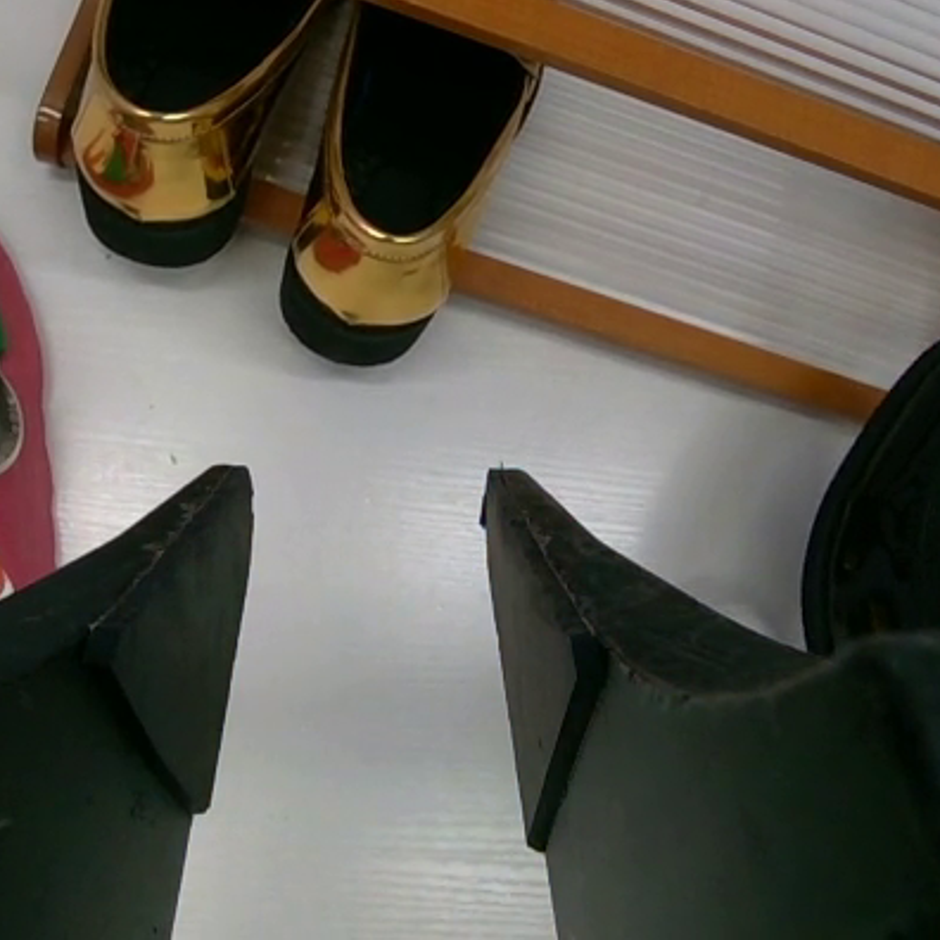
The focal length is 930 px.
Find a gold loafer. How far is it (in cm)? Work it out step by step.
Position in the image: (202, 27)
Opposite edges: (92, 67), (258, 136)
Size in pixels = √((258 - 92)² + (136 - 67)²) = 180 px
True size ≈ 6.6 cm
Depth = focal length × true size / size in pixels = 930 × 6.6 / 180 = 34.1 cm
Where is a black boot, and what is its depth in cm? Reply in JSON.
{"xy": [936, 530], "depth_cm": 35.3}
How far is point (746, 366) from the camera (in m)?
0.462
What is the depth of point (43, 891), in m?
0.072
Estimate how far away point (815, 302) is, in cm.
49.7
